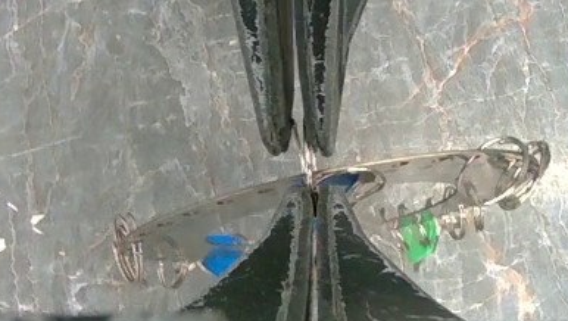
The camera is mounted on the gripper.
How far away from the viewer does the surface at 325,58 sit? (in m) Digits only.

0.125

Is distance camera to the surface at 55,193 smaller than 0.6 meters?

Yes

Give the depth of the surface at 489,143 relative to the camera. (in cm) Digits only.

37.3

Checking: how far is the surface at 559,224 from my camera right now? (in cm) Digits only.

35.9

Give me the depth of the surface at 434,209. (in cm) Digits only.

36.2

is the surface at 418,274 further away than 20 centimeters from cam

Yes

